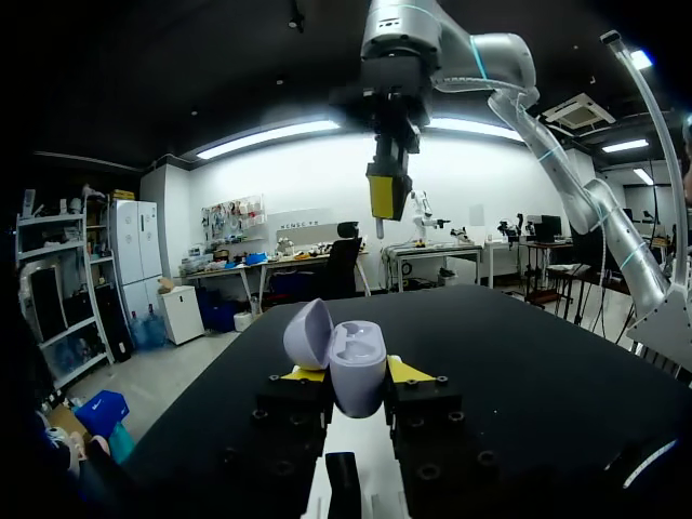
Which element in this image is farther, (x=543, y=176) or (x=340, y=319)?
(x=543, y=176)

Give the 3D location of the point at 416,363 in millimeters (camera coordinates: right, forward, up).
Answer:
(80, 309, -134)

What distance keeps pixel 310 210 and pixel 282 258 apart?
793 millimetres

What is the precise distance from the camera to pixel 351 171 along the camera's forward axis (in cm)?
297.7

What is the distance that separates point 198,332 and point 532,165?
18.775ft

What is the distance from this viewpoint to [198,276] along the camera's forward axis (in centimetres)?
249.6

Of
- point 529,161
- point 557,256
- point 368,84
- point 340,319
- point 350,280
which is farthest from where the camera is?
point 529,161

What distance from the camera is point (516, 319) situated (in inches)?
15.44

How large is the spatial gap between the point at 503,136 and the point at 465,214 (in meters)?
1.78

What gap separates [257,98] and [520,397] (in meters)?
3.61

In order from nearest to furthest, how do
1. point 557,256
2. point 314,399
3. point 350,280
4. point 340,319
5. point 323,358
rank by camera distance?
point 314,399, point 323,358, point 340,319, point 350,280, point 557,256

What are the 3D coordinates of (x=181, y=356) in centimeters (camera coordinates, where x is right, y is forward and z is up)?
(-185.9, 168.1, -86.6)

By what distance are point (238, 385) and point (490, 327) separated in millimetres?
450

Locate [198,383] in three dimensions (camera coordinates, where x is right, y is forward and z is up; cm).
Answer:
(-26.0, 26.2, -17.7)

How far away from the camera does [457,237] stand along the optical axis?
7.835 feet

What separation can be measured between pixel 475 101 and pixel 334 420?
12.169ft

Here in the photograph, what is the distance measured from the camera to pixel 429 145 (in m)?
2.88

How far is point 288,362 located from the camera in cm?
34.0

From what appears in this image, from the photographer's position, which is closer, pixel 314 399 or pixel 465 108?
pixel 314 399

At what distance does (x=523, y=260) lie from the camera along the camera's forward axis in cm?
315.0

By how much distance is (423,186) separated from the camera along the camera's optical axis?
9.674ft

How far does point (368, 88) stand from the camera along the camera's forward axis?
0.540 feet

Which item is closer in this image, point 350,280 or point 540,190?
point 350,280
